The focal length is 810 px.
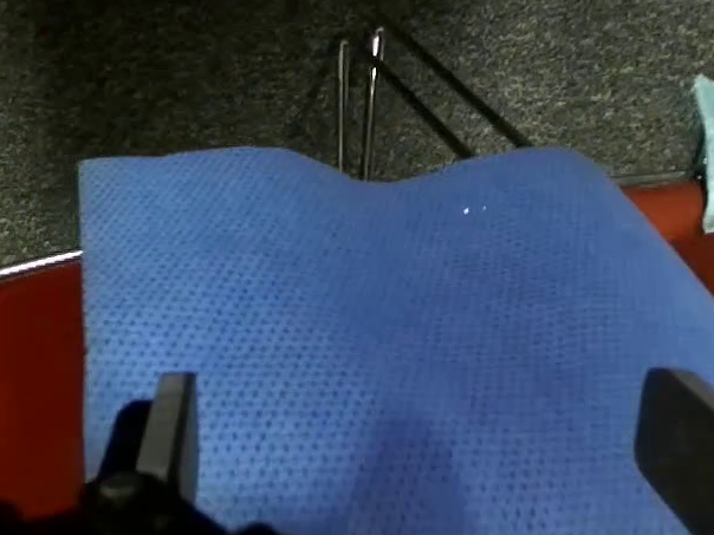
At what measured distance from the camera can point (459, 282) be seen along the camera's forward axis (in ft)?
0.97

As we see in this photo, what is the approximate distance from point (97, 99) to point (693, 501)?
816mm

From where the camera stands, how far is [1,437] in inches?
12.40

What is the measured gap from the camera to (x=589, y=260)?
30.8 centimetres

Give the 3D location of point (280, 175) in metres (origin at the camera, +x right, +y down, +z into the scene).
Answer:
(-0.030, -0.035, 0.308)

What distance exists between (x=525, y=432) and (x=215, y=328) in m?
0.09

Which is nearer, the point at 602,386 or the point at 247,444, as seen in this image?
the point at 247,444

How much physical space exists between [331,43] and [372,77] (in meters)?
0.06

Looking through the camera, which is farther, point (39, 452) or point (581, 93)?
point (581, 93)

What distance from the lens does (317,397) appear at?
0.23 meters

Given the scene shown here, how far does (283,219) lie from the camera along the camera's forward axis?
0.28 metres

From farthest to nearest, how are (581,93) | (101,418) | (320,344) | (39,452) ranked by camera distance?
(581,93)
(39,452)
(320,344)
(101,418)

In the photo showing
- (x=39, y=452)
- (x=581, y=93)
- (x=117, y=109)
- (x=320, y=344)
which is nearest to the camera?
(x=320, y=344)

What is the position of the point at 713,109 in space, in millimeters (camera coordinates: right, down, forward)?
(254, -114, 630)

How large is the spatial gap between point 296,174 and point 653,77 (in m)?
0.88

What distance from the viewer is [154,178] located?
294 mm

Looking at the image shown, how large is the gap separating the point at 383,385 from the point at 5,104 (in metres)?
0.73

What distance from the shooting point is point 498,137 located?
1042mm

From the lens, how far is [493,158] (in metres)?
0.36

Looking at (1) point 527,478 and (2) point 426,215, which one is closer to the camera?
(1) point 527,478

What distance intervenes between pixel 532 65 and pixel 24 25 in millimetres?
584

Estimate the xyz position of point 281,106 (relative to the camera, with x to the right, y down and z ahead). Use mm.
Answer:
(-88, -184, 931)

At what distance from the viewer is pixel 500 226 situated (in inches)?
12.75
